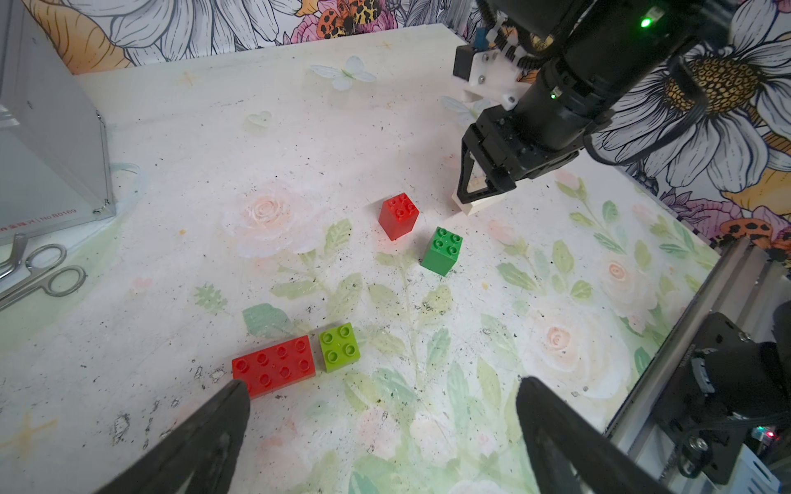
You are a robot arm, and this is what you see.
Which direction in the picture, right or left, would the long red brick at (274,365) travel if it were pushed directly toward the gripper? Right.
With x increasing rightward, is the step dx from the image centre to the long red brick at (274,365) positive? No.
